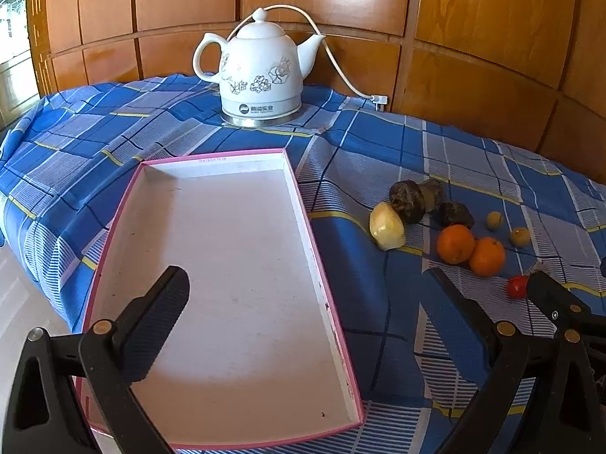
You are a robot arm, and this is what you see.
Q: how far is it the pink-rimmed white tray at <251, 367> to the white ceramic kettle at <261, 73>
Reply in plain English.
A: The distance is about 394 mm.
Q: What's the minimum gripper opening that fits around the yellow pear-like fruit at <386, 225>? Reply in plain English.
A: The yellow pear-like fruit at <386, 225>: about 32 mm.
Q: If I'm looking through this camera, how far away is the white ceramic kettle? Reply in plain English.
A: About 408 mm.
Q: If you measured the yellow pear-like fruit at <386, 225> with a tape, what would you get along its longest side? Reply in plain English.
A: Best guess, 47 mm.
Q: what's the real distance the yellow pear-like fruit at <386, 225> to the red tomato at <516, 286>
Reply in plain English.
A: roughly 157 mm
